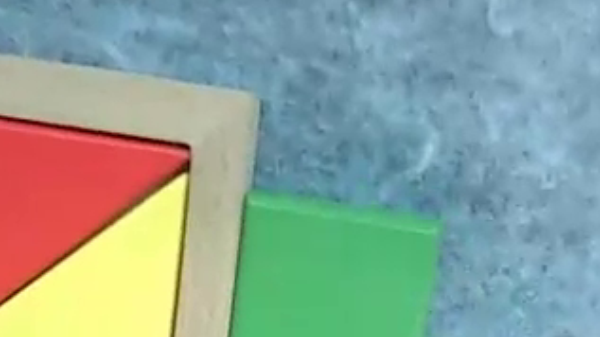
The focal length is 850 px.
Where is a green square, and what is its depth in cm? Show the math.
Position in the image: (335, 279)
Edges: (237, 284), (426, 314)
Size in pixels = sqrt((426 - 237)^2 + (314 - 284)^2) = 191 px
Real size ≈ 3.4 cm
Depth = focal length * real size / size in pixels = 850 * 3.4 / 191 = 15.1 cm
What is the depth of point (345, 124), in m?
0.152
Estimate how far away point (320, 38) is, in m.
0.149
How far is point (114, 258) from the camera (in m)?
0.151
